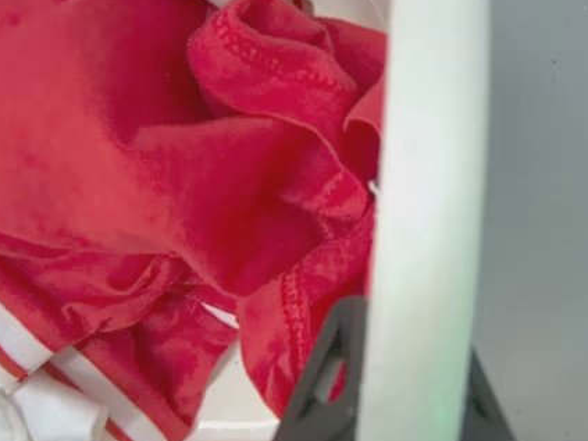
- the point at (4, 376)/the point at (166, 29) closer to camera: The point at (166, 29).
- the point at (210, 159)/the point at (82, 425) closer to camera: The point at (210, 159).
- distance camera to the point at (232, 174): 0.162 m.
- the point at (49, 103) depth value: 0.160 m.
- camera depth of the point at (243, 117): 0.169 m.
